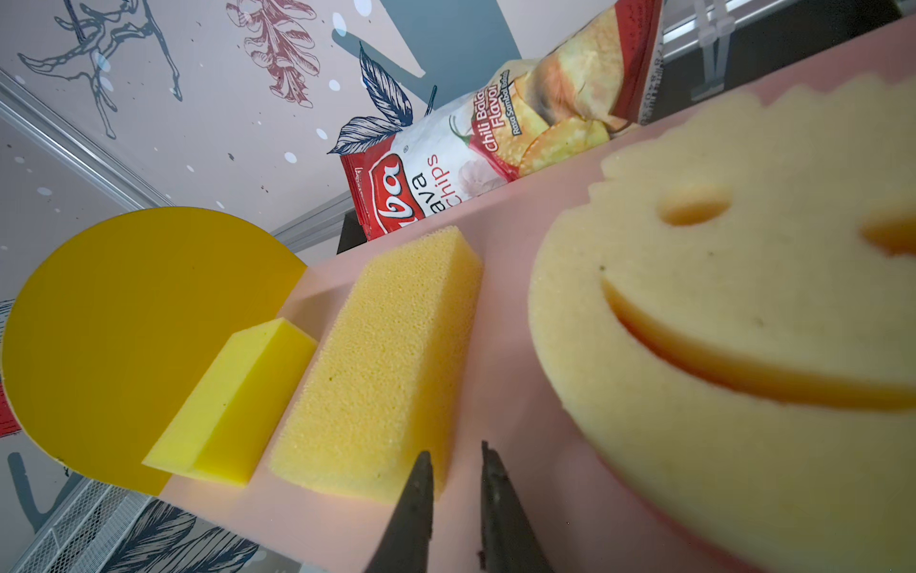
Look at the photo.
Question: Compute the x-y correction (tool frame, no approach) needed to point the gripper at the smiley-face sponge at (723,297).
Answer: Right: 53 mm, up: 57 mm.

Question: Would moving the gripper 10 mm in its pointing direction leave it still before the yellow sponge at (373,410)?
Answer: Yep.

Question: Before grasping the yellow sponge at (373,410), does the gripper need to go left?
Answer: Yep.

